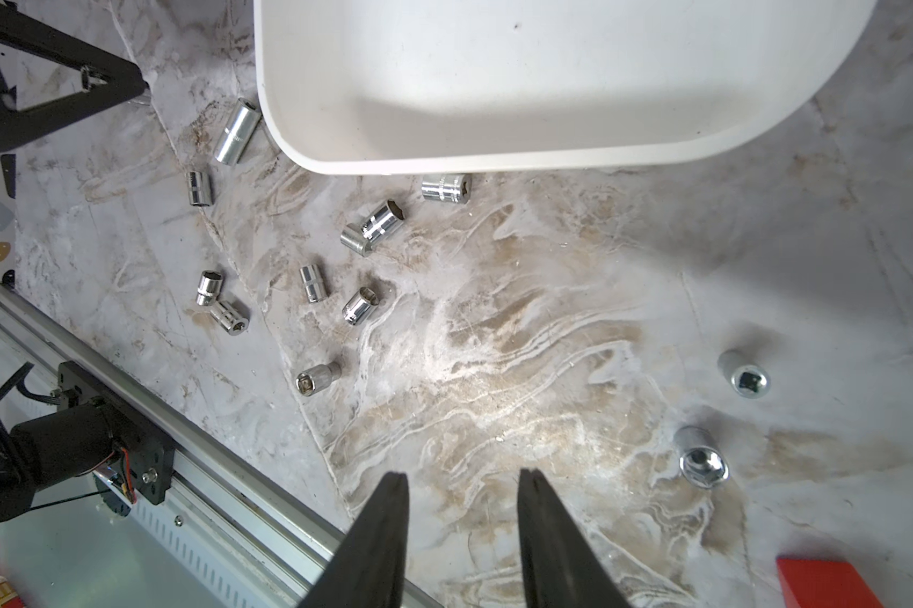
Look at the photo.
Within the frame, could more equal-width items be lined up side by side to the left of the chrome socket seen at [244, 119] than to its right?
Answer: no
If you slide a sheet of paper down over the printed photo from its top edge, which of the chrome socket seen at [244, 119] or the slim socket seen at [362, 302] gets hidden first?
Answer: the chrome socket
